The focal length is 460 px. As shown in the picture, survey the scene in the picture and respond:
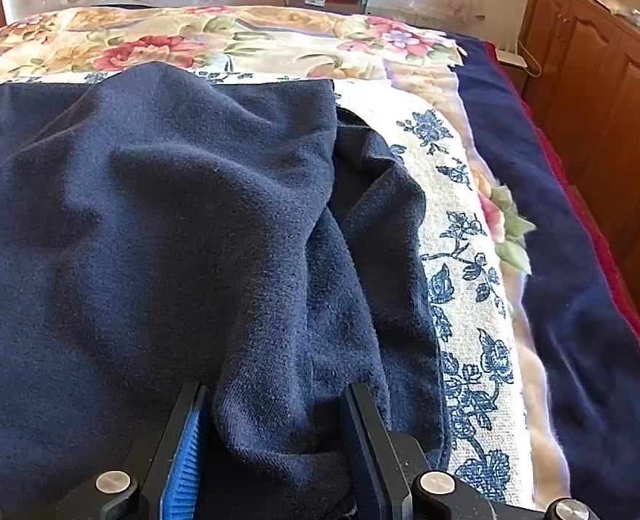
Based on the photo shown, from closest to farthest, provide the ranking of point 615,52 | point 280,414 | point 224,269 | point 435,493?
point 435,493, point 280,414, point 224,269, point 615,52

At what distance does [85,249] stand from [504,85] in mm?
1119

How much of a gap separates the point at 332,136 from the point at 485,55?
1214 mm

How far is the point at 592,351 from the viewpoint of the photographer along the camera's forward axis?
1.614 ft

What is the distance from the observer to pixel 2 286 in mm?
137

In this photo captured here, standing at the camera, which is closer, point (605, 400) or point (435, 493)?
point (435, 493)

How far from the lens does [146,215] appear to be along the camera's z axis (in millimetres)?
152

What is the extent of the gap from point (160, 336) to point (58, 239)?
0.060 metres

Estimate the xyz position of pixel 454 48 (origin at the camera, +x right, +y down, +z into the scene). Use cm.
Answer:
(37.0, -57.1, 116.2)

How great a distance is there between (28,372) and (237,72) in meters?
0.911

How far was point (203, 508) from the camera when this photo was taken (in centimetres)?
9.2

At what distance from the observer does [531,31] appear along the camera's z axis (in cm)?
165.7

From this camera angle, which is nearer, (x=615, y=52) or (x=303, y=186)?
(x=303, y=186)

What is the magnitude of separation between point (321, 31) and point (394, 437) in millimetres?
1202

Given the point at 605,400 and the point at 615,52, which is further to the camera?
the point at 615,52

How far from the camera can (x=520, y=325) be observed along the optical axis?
515mm

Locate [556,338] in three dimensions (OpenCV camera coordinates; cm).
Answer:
(27.9, 8.7, 50.4)

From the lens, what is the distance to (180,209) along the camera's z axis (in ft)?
0.493

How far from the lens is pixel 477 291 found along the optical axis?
0.556ft

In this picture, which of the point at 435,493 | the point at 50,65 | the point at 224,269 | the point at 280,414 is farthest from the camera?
the point at 50,65

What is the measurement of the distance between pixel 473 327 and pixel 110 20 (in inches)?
52.49

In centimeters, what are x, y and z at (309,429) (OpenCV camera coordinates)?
(-0.2, 3.8, 10.2)

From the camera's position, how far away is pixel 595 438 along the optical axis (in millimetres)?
411
